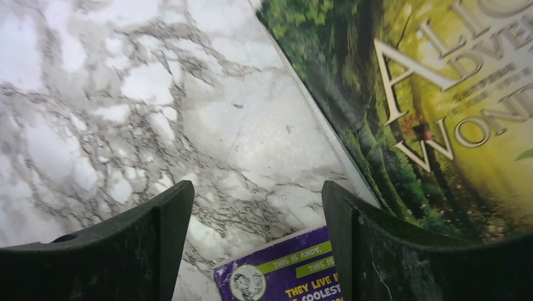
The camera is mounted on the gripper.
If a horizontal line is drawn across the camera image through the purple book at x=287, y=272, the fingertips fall above it.
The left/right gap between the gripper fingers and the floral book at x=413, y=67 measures 68 millimeters right.
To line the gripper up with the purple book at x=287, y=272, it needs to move 18 millimeters right.
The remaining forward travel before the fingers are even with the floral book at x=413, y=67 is 19 millimeters.
